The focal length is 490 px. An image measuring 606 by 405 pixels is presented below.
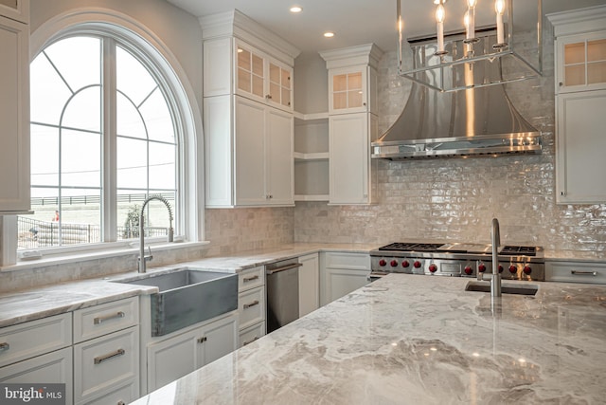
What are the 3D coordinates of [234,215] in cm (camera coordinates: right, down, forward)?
(-65, 13, 466)

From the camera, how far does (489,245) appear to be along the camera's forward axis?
464 cm

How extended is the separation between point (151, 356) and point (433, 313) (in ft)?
5.36

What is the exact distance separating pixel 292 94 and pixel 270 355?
3876 mm

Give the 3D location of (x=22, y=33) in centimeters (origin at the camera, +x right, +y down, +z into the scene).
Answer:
(-139, -83, 243)

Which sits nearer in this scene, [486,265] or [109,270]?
[109,270]

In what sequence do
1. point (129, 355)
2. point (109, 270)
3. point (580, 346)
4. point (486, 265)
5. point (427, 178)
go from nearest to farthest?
point (580, 346) < point (129, 355) < point (109, 270) < point (486, 265) < point (427, 178)

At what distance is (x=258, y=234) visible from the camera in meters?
5.03

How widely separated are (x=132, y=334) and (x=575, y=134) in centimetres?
375

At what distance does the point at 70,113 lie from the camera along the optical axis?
10.5ft

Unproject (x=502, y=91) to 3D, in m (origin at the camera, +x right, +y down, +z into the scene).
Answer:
(1.80, -1.00, 4.44)

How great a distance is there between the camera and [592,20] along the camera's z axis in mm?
4070

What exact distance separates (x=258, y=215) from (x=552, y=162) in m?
2.86

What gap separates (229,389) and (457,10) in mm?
3823

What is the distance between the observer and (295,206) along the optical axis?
18.9 feet

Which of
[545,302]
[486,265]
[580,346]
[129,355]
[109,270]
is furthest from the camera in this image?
[486,265]

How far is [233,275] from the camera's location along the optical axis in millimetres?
3459

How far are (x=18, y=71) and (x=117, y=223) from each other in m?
1.38

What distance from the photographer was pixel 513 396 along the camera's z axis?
1.20 meters

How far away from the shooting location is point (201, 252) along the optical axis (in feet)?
13.7

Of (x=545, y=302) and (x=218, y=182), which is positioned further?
(x=218, y=182)

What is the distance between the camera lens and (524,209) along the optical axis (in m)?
4.61

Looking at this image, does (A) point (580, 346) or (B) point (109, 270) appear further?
(B) point (109, 270)
